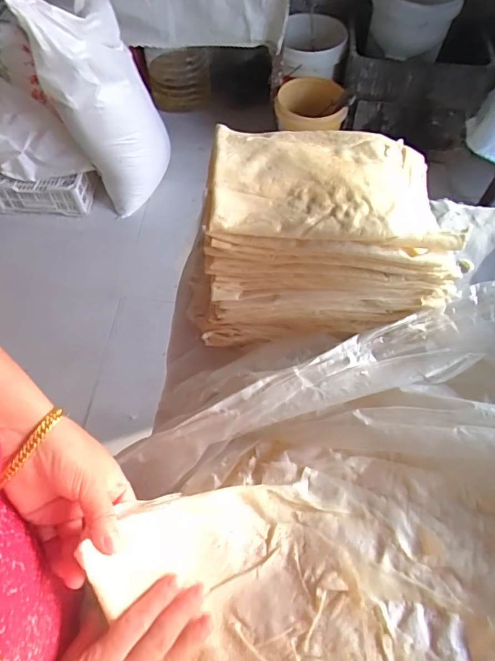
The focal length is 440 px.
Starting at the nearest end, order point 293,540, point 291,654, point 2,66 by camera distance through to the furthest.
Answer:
point 291,654, point 293,540, point 2,66

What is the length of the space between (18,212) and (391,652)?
1649mm

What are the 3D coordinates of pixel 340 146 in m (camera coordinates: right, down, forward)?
(0.097, -0.192, 0.463)

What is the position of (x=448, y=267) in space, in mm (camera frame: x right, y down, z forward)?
(185, -58, 407)

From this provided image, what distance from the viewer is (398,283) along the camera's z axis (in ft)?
1.39

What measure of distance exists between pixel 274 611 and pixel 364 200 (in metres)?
0.36

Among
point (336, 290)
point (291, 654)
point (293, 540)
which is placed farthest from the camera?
point (336, 290)

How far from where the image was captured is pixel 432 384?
1.458ft

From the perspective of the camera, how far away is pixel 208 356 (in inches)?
20.50

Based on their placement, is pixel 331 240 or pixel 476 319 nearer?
pixel 331 240

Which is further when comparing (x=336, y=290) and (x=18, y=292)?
(x=18, y=292)

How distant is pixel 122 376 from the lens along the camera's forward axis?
4.144ft

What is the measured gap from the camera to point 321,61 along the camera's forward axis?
1.45 metres

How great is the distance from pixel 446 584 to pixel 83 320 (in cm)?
127.1

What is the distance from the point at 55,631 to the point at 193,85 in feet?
5.99

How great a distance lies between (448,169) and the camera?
1.57 m

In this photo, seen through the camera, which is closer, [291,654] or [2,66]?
[291,654]

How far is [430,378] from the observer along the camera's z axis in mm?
440

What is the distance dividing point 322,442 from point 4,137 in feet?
4.71

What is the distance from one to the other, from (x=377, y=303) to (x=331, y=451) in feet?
0.51

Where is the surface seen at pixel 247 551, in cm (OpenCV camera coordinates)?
(0.0, 19.3, 38.7)

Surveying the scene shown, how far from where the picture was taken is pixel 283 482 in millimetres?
417

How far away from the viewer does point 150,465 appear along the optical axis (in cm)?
42.2
